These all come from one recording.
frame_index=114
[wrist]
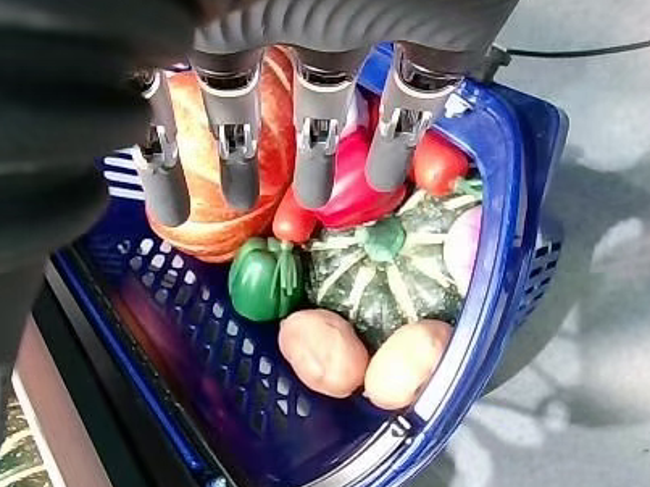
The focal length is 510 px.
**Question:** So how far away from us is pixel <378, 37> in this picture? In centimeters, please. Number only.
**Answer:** 9.2

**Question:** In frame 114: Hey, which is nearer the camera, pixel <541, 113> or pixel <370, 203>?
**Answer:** pixel <541, 113>

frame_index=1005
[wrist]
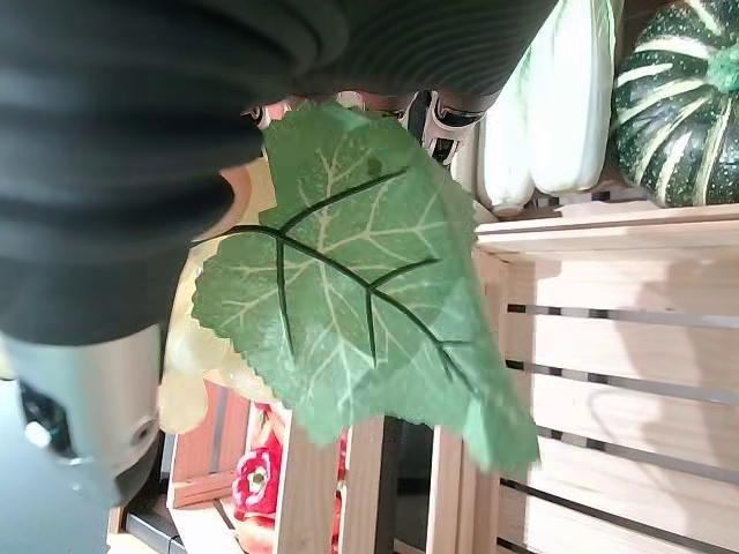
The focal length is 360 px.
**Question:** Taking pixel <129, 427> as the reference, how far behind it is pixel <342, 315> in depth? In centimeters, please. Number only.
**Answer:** 4.9

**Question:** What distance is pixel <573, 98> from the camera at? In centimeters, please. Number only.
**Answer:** 35.6

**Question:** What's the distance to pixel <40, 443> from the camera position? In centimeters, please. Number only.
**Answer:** 6.3

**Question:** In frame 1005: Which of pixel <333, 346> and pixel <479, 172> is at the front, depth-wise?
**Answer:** pixel <333, 346>

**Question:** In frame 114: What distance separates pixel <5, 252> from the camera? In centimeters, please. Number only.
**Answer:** 4.5

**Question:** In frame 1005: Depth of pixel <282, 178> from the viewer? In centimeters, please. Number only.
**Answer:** 11.1

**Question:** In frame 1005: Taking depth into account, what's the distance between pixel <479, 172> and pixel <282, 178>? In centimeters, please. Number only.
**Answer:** 37.7

